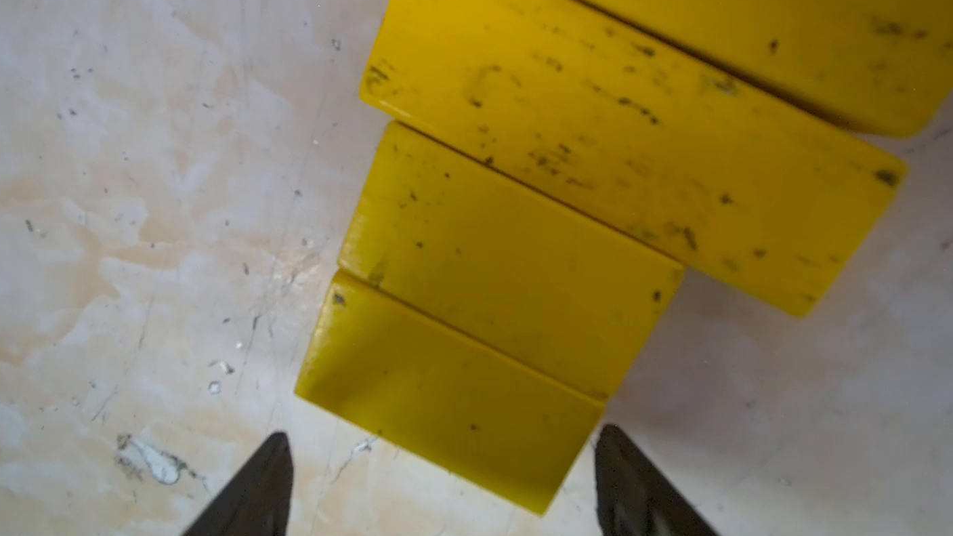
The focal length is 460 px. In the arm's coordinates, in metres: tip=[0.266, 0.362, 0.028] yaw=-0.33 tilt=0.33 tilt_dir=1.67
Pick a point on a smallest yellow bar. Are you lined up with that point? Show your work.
Smallest yellow bar: pixel (454, 396)
Spot straight below the gripper: (442, 456)
Error right in the image ~ 0.003 m
Error up in the image ~ 0.014 m
Image right, in the arm's axes = (cos(yaw), sin(yaw)) = (cos(-0.33), sin(-0.33)) = (0.946, -0.324)
Image up, in the arm's axes = (-sin(yaw), cos(yaw)) = (0.324, 0.946)
Move = error right * image right + error up * image up = 0.003 * (0.946, -0.324) + 0.014 * (0.324, 0.946) = (0.007, 0.012) m
New position = tip + move = (0.266, 0.362) + (0.007, 0.012) = (0.273, 0.374) m
Distance to move = sqrt(0.007**2 + 0.012**2) = 0.014 m
Lined up (within 0.02 m)? 0.014 < 0.02, so yes
